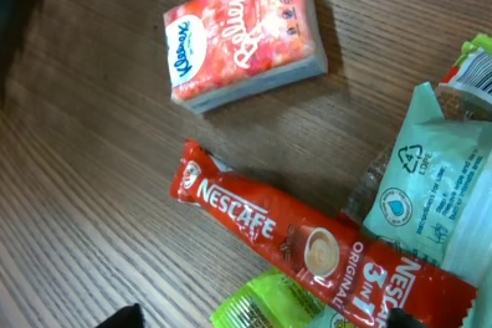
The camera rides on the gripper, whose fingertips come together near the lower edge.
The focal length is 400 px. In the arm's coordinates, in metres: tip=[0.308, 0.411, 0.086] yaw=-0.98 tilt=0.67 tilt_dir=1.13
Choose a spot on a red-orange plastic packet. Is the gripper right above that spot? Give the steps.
Red-orange plastic packet: at (370, 280)
Where the gripper would land: (321, 295)
Gap right in the picture ≈ 0.019 m
Gap up in the picture ≈ 0.007 m
Picture right, in the arm's axes = (cos(yaw), sin(yaw)) = (cos(-0.98), sin(-0.98)) = (0.557, -0.830)
Picture up, in the arm's axes = (-sin(yaw), cos(yaw)) = (0.830, 0.557)
Move = gap right * picture right + gap up * picture up = 0.019 * (0.557, -0.830) + 0.007 * (0.830, 0.557) = (0.016, -0.012) m
Target = tip + move = (0.308, 0.411) + (0.016, -0.012) = (0.324, 0.399) m
Distance to move = sqrt(0.016^2 + (-0.012)^2) = 0.02000 m
Lined up (within 0.02 m)? 0.02000 >= 0.02, so no
